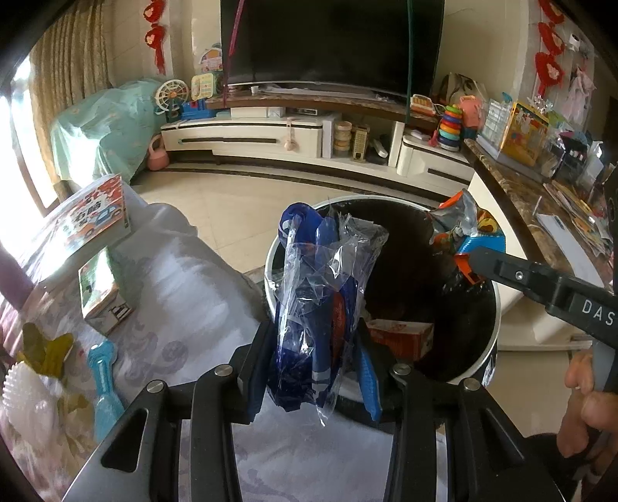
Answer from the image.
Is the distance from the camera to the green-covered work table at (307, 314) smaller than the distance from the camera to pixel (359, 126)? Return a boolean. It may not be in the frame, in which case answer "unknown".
unknown
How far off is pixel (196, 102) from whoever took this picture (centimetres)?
105.1
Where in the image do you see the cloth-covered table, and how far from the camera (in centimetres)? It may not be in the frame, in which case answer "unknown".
(185, 309), 18.0 centimeters
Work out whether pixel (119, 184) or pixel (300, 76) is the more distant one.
pixel (300, 76)
